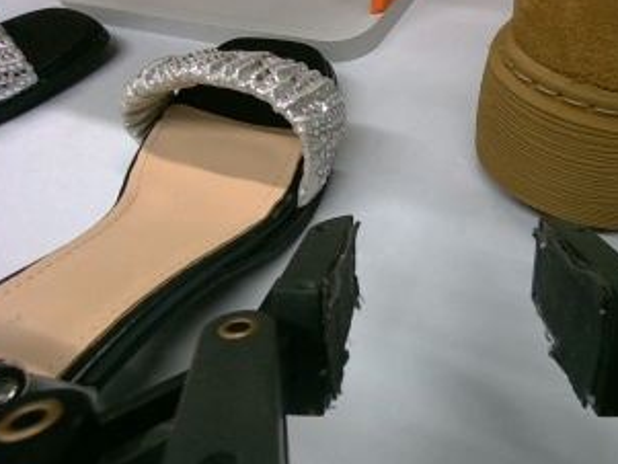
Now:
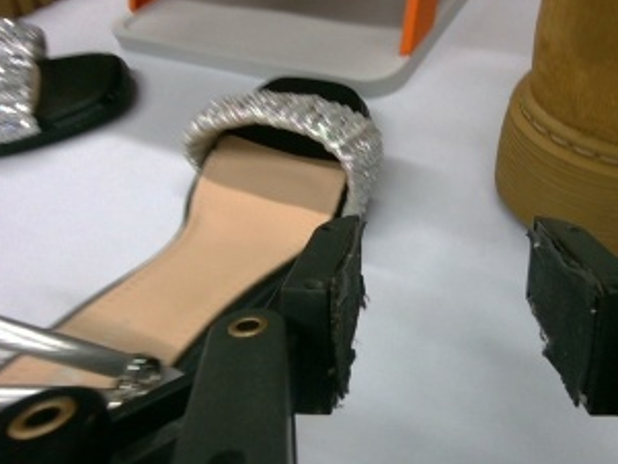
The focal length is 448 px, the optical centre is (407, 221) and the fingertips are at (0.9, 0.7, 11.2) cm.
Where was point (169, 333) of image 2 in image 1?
[71, 331]
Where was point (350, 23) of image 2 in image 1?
out of view
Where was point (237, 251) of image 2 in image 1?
[172, 231]
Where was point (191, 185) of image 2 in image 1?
[132, 160]
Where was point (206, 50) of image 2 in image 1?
[158, 13]
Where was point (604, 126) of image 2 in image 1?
[599, 68]
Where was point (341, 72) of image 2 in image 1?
[306, 33]
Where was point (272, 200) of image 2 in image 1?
[220, 173]
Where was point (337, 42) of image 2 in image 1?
[303, 1]
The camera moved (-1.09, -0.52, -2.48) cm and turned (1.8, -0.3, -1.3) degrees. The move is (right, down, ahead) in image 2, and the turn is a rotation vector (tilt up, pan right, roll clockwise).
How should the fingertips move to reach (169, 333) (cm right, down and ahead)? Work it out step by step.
In image 1: (71, 331)
Lens distortion: small
Without the rotation = (71, 331) rotated by (-1.8, 0.3, 1.3) degrees = (69, 338)
Disparity in x = 69 - 169 = -100 px
Pixels from centre = 69 - 407 = -338 px
Depth = (focal length * move right - pixels from centre * move ahead) / disparity = (448 * (-1.09) - (-338) * (-2.48)) / (-100) = (-488.32 - 838.24) / (-100) = -1326.56 / (-100) = 13.3 cm
Right of the camera = (x - centre x) * depth / focal length = (169 - 407) * 13.3 / 448 = -7.1 cm
Down from the camera = (y - centre y) * depth / focal length = (333 - 221) * 13.3 / 448 = 3.3 cm
From the fingertips = (right, down, depth) - fingertips = (-7.1, 3.3, 13.3) - (0.9, 0.7, 11.2) = (-8.0, 2.6, 2.1) cm
Between the fingers? no
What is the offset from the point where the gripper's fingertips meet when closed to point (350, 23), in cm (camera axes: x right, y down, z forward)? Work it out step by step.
In image 1: out of view, so can't triangulate
Depth: about 30.5 cm
Right of the camera = (x - centre x) * depth / focal length = (350 - 407) * 30.5 / 448 = -3.9 cm
Down from the camera = (y - centre y) * depth / focal length = (23 - 221) * 30.5 / 448 = -13.5 cm
From the fingertips = (right, down, depth) - fingertips = (-3.9, -13.5, 30.5) - (0.9, 0.7, 11.2) = (-4.8, -14.2, 19.3) cm
Between the fingers? no
